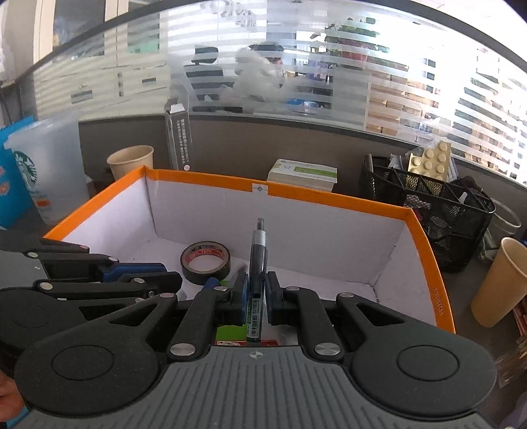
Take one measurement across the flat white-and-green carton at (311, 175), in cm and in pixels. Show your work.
Actual size ≈ 9.4 cm
Edge pixels: (271, 168), (337, 180)
Size in pixels = √((337 − 271)² + (180 − 168)²) = 67 px
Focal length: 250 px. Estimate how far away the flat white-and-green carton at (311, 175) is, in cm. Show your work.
Depth = focal length × actual size / size in pixels = 250 × 9.4 / 67 = 35.1 cm
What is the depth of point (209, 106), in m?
0.364
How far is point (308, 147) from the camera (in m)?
0.349
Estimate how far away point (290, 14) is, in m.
0.252
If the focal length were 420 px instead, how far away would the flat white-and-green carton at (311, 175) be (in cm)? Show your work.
Depth = focal length × actual size / size in pixels = 420 × 9.4 / 67 = 58.9 cm
